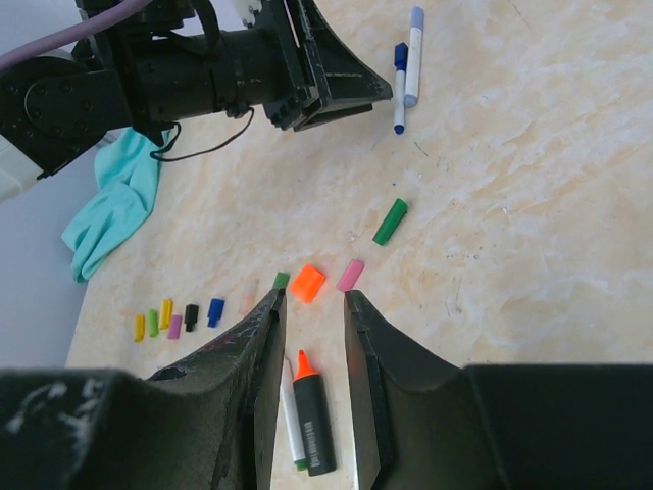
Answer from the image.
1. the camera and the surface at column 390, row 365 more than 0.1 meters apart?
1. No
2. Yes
1
